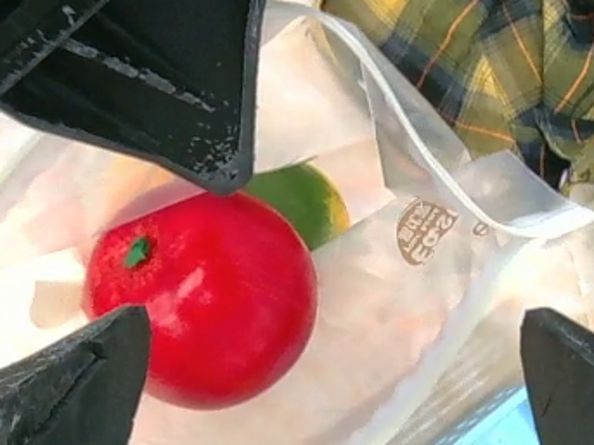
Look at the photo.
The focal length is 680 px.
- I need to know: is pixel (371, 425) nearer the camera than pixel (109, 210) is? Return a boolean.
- false
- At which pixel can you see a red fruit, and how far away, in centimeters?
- (203, 296), 21.7 centimeters
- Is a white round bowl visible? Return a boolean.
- false
